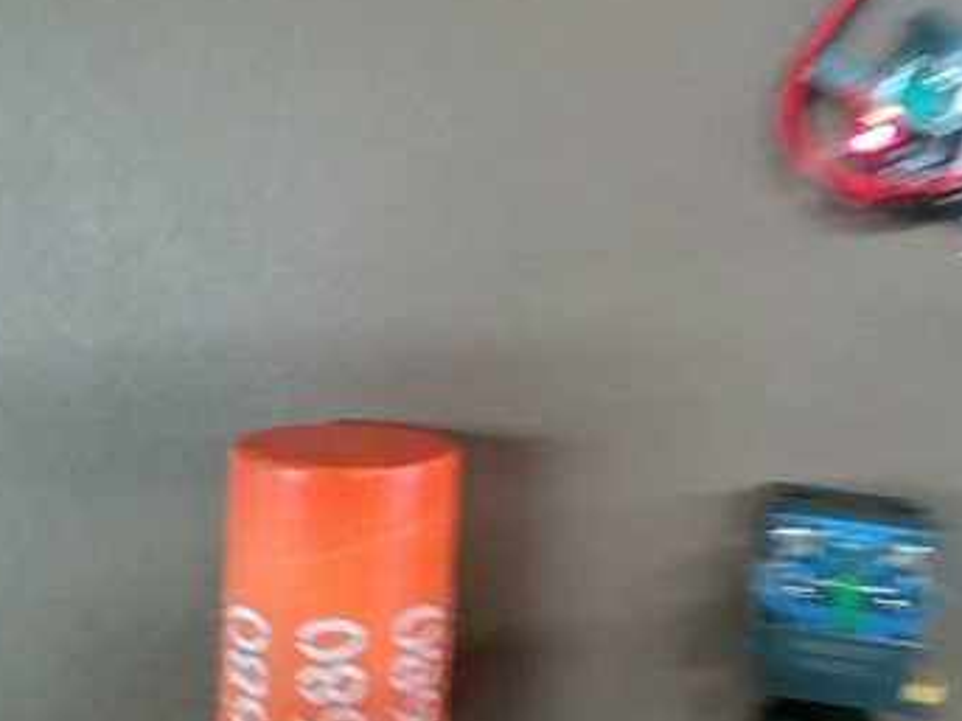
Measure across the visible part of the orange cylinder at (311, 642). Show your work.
Physical size ≈ 4.4 cm
Edges: (222, 638), (451, 650)
Size in pixels = √((451 − 222)² + (650 − 638)²) = 229 px
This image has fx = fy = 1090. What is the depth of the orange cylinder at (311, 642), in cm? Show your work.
Depth = focal length × physical size ÷ size in pixels = 1090 × 4.4 ÷ 229 = 20.9 cm
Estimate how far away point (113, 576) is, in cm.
25.5
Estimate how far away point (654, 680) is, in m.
0.249
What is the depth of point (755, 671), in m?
0.247
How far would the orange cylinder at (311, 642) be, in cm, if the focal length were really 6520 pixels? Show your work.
Depth = focal length × physical size ÷ size in pixels = 6520 × 4.4 ÷ 229 = 125.3 cm
